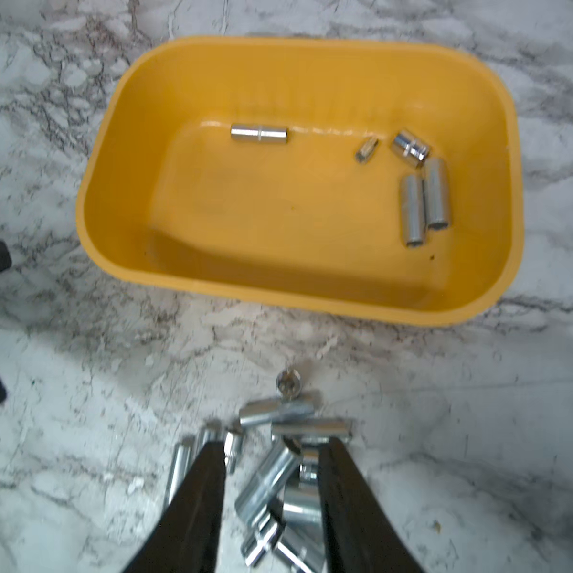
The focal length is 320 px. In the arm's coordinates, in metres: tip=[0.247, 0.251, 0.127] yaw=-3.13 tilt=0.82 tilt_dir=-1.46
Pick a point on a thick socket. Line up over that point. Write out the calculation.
Thick socket: at (281, 460)
Spot straight below the gripper: (292, 433)
Error right in the picture ≈ -0.006 m
Error up in the picture ≈ -0.013 m
Picture right, in the arm's axes = (cos(yaw), sin(yaw)) = (cos(-3.13), sin(-3.13)) = (-1.000, -0.012)
Picture up, in the arm's axes = (-sin(yaw), cos(yaw)) = (0.012, -1.000)
Move = error right × picture right + error up × picture up = -0.006 × (-1.000, -0.012) + (-0.013) × (0.012, -1.000) = (0.006, 0.013) m
Target = tip + move = (0.247, 0.251) + (0.006, 0.013) = (0.253, 0.264) m
Distance to move = √(0.006² + 0.013²) = 0.014 m
Lined up before the move (within 0.02 m)? 0.014 < 0.02, so yes
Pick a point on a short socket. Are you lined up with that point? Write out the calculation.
Short socket: at (412, 150)
Spot straight below the gripper: (292, 433)
Error right in the picture ≈ 0.091 m
Error up in the picture ≈ 0.181 m
Picture right, in the arm's axes = (cos(yaw), sin(yaw)) = (cos(-3.13), sin(-3.13)) = (-1.000, -0.012)
Picture up, in the arm's axes = (-sin(yaw), cos(yaw)) = (0.012, -1.000)
Move = error right × picture right + error up × picture up = 0.091 × (-1.000, -0.012) + 0.181 × (0.012, -1.000) = (-0.089, -0.182) m
Target = tip + move = (0.247, 0.251) + (-0.089, -0.182) = (0.158, 0.069) m
Distance to move = √((-0.089)² + (-0.182)²) = 0.203 m
Lined up (within 0.02 m)? 0.203 ≥ 0.02, so no
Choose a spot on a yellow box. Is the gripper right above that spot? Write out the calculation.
Yellow box: at (208, 213)
Spot straight below the gripper: (292, 433)
Error right in the picture ≈ -0.065 m
Error up in the picture ≈ 0.148 m
Picture right, in the arm's axes = (cos(yaw), sin(yaw)) = (cos(-3.13), sin(-3.13)) = (-1.000, -0.012)
Picture up, in the arm's axes = (-sin(yaw), cos(yaw)) = (0.012, -1.000)
Move = error right × picture right + error up × picture up = -0.065 × (-1.000, -0.012) + 0.148 × (0.012, -1.000) = (0.067, -0.147) m
Target = tip + move = (0.247, 0.251) + (0.067, -0.147) = (0.314, 0.104) m
Distance to move = √(0.067² + (-0.147)²) = 0.162 m
Lined up (within 0.02 m)? 0.162 ≥ 0.02, so no
